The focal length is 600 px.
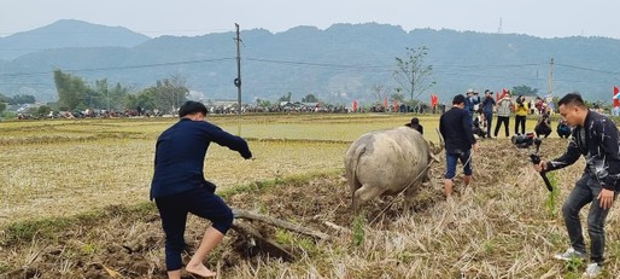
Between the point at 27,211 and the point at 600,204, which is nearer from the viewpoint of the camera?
the point at 600,204

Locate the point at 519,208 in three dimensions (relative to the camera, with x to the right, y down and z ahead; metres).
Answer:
(2.74, 0.90, 7.65)

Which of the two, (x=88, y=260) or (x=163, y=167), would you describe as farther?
(x=88, y=260)

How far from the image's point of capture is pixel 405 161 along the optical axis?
798 centimetres

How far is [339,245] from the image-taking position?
20.9ft

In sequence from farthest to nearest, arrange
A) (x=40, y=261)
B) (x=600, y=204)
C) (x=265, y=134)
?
(x=265, y=134) > (x=40, y=261) > (x=600, y=204)

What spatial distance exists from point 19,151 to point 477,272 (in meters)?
16.1

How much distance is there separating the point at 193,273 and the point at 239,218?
28.2 inches

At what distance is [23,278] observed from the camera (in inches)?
222

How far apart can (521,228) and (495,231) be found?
315mm

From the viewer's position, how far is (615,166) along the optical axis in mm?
4963

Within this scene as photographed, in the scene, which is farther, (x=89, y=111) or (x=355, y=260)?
(x=89, y=111)

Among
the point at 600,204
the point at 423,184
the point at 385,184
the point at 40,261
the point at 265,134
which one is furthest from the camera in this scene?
the point at 265,134

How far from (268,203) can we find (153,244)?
90.4 inches

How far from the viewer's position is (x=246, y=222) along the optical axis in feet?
19.9

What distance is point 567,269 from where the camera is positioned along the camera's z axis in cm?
530

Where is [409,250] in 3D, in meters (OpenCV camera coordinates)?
(1.02, 1.13, 6.00)

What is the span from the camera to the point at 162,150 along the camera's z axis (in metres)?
5.17

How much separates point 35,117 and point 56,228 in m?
48.3

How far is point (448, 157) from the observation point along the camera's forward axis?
28.7 ft

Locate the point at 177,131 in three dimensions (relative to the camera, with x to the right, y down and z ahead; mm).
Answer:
(-1131, -69, 5184)

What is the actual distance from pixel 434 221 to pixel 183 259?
9.77 feet

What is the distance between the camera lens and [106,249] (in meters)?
6.35
